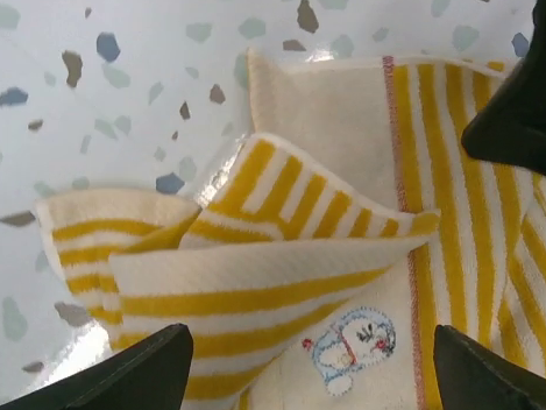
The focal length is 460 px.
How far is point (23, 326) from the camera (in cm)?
24.5
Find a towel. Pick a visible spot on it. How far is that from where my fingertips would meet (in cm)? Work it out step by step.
Where the fingertips would meet: pixel (310, 334), depth ≈ 14.8 cm
Towel: pixel (252, 267), depth ≈ 17.1 cm
Ahead = object depth - fingertip depth = 17.1 - 14.8 = 2.3 cm
Right of the fingertips ≈ -2.3 cm
Down from the fingertips ≈ -2.1 cm
Straight-line distance = sqrt(ahead^2 + right^2 + down^2) = sqrt(2.3^2 + (-2.3)^2 + (-2.1)^2) = 3.9 cm
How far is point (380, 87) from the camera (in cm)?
27.9
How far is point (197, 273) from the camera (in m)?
0.170
